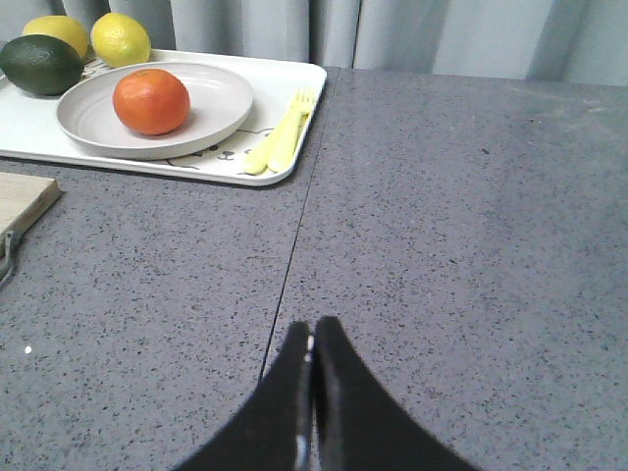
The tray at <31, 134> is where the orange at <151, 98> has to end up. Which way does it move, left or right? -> Left
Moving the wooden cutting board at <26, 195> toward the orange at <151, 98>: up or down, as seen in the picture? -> Up
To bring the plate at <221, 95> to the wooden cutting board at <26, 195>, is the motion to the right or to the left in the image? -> Left
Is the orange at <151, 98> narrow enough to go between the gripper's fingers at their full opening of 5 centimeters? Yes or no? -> No
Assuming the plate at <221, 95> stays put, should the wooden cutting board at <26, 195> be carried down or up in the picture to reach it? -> Up
